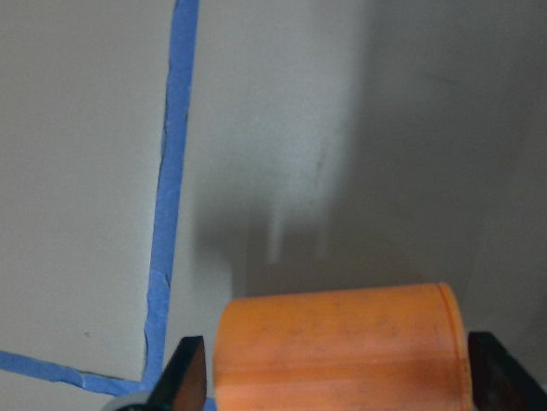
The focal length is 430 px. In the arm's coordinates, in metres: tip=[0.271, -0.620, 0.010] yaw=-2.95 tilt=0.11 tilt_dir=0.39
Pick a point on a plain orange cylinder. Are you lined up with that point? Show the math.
Plain orange cylinder: at (384, 348)
Where the gripper would land: (332, 344)
Error right in the image ≈ 0.016 m
Error up in the image ≈ 0.011 m
Image right, in the arm's axes = (cos(yaw), sin(yaw)) = (cos(-2.95), sin(-2.95)) = (-0.982, -0.190)
Image up, in the arm's axes = (-sin(yaw), cos(yaw)) = (0.190, -0.982)
Move = error right · image right + error up · image up = 0.016 · (-0.982, -0.190) + 0.011 · (0.190, -0.982) = (-0.014, -0.014) m
Goal = tip + move = (0.271, -0.620) + (-0.014, -0.014) = (0.257, -0.634) m
Length of the move = √((-0.014)² + (-0.014)²) = 0.01980 m
Lined up (within 0.02 m)? 0.01980 < 0.02, so yes
